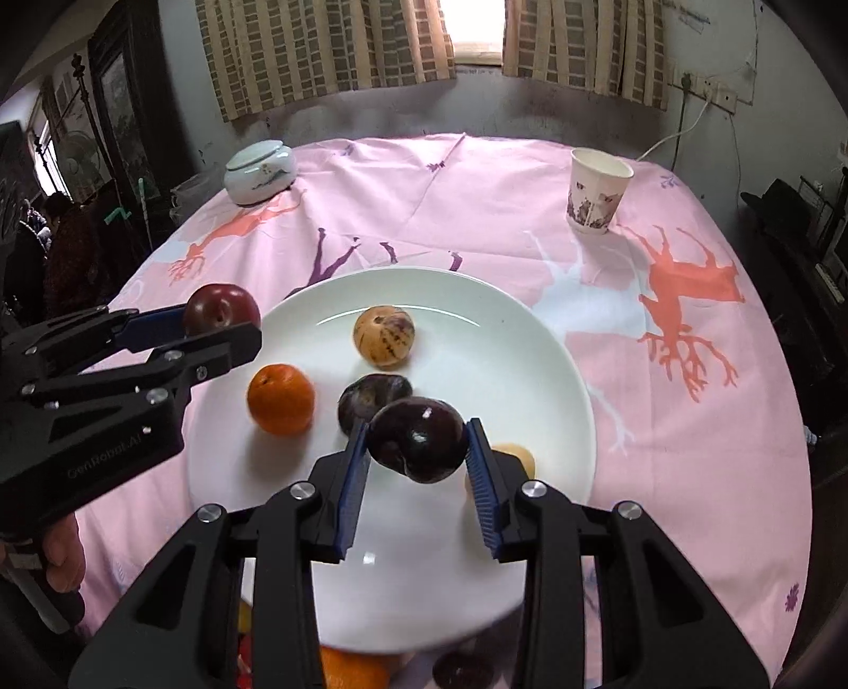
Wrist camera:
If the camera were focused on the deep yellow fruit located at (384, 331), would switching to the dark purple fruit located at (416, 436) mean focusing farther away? no
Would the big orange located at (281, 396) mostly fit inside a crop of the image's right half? no
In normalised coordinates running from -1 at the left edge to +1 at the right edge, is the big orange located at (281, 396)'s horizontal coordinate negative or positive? negative
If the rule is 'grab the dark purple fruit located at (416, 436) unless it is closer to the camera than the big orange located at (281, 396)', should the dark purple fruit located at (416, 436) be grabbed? no
